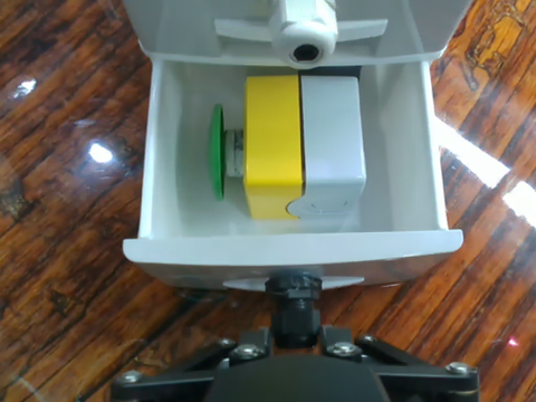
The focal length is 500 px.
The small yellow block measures 3.0 cm across.
